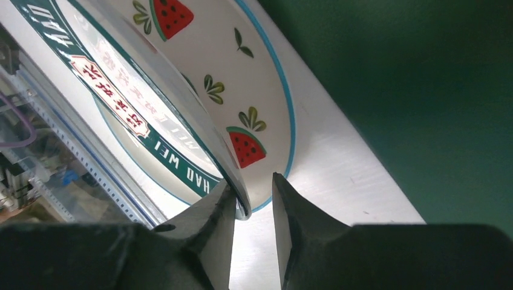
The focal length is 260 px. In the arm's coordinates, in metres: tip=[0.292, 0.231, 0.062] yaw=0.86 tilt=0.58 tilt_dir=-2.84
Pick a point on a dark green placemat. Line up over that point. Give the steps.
Dark green placemat: at (406, 58)
Going straight down, the gripper lands at: (284, 144)
Gap right in the image ≈ 0.058 m
Gap up in the image ≈ 0.064 m
Image right, in the arm's axes = (cos(yaw), sin(yaw)) = (cos(0.86), sin(0.86)) = (0.652, 0.758)
Image up, in the arm's axes = (-sin(yaw), cos(yaw)) = (-0.758, 0.652)
Move = gap right * image right + gap up * image up = 0.058 * (0.652, 0.758) + 0.064 * (-0.758, 0.652) = (-0.011, 0.086) m
New position = tip + move = (0.292, 0.231) + (-0.011, 0.086) = (0.281, 0.317) m
Length of the move = sqrt((-0.011)^2 + 0.086^2) = 0.087 m
Already lined up (within 0.02 m)? 0.087 >= 0.02, so no
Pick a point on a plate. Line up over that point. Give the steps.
Plate: at (175, 107)
Going straight down, the gripper lands at: (284, 144)
Gap right in the image ≈ -0.017 m
Gap up in the image ≈ 0.054 m
Image right, in the arm's axes = (cos(yaw), sin(yaw)) = (cos(0.86), sin(0.86)) = (0.652, 0.758)
Image up, in the arm's axes = (-sin(yaw), cos(yaw)) = (-0.758, 0.652)
Move = gap right * image right + gap up * image up = -0.017 * (0.652, 0.758) + 0.054 * (-0.758, 0.652) = (-0.052, 0.022) m
New position = tip + move = (0.292, 0.231) + (-0.052, 0.022) = (0.240, 0.253) m
Length of the move = sqrt((-0.052)^2 + 0.022^2) = 0.056 m
Already lined up (within 0.02 m)? 0.056 >= 0.02, so no
